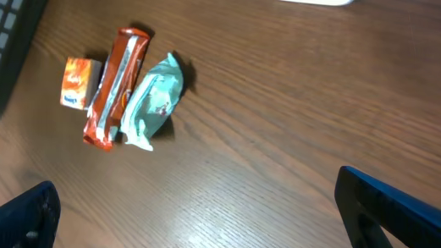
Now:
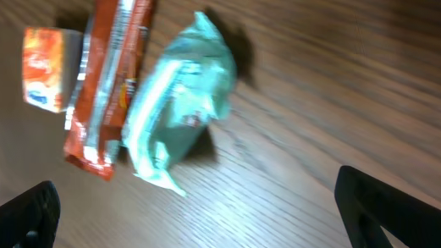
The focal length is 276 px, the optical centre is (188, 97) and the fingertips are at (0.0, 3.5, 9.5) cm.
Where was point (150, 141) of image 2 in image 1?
[136, 118]
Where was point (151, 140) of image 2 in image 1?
[136, 118]
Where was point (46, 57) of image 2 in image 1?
[79, 75]
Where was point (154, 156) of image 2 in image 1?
[138, 128]
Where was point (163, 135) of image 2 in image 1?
[144, 117]
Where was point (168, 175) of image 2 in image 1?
[144, 138]
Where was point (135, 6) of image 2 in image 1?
[135, 48]
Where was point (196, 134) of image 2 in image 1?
[163, 120]
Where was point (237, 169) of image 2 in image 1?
[185, 141]
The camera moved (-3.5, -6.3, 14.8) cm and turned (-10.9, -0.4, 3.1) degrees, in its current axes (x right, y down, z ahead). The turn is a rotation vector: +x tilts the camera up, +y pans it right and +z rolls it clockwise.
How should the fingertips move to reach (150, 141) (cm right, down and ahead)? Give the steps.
In image 1: (136, 118)
Lens distortion: small
Corrected for the turn = (136, 118) rotated by (10.9, 0.4, -3.1) degrees = (138, 68)
Shift in y = 68 - 141 = -73 px
Pixels from centre = 68 - 97 = -29 px
Depth = (focal length * move down - pixels from centre * move ahead) / shift = (276 * (-6.3) - (-29) * 14.8) / (-73) = (-1738.8 - (-429.2)) / (-73) = -1309.6 / (-73) = 17.9 cm
Right of the camera = (x - centre x) * depth / focal length = (150 - 188) * 17.9 / 276 = -2.5 cm
Down from the camera = (y - centre y) * depth / focal length = (141 - 97) * 17.9 / 276 = 2.9 cm
From the fingertips = (right, down, depth) - fingertips = (-2.5, 2.9, 17.9) - (0.0, 3.5, 9.5) = (-2.5, -0.6, 8.4) cm
Between the fingers? no
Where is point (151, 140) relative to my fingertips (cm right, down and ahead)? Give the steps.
In image 1: (136, 118)
Lens distortion: small
Corrected for the turn = (136, 118) rotated by (10.9, 0.4, -3.1) degrees = (138, 68)
Shift in y = 68 - 140 = -72 px
Pixels from centre = 68 - 97 = -29 px
Depth = (focal length * move down - pixels from centre * move ahead) / shift = (276 * (-6.3) - (-29) * 14.8) / (-72) = (-1738.8 - (-429.2)) / (-72) = -1309.6 / (-72) = 18.2 cm
Right of the camera = (x - centre x) * depth / focal length = (151 - 188) * 18.2 / 276 = -2.4 cm
Down from the camera = (y - centre y) * depth / focal length = (140 - 97) * 18.2 / 276 = 2.8 cm
From the fingertips = (right, down, depth) - fingertips = (-2.4, 2.8, 18.2) - (0.0, 3.5, 9.5) = (-2.4, -0.7, 8.7) cm
Between the fingers? no
